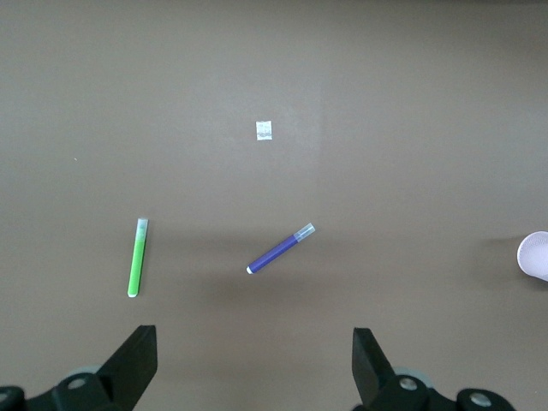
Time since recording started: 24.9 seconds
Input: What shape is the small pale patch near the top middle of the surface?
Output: Roughly square
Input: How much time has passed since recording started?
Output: 24.9 seconds have passed since recording started.
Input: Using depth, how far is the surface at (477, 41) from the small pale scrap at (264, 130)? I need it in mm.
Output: 375 millimetres
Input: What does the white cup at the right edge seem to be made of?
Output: It seems to be made of paper or plastic.
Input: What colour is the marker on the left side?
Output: Bright green
